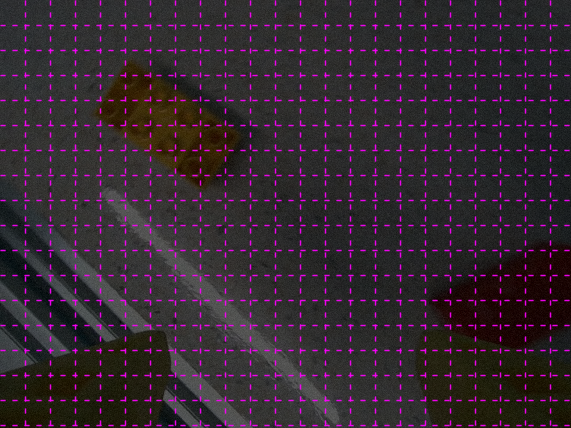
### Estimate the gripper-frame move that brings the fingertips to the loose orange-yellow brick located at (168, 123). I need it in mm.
left 56 millimetres; up 41 millimetres; forward 92 millimetres

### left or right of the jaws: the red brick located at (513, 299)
right

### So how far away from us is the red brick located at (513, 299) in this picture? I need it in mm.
154 millimetres

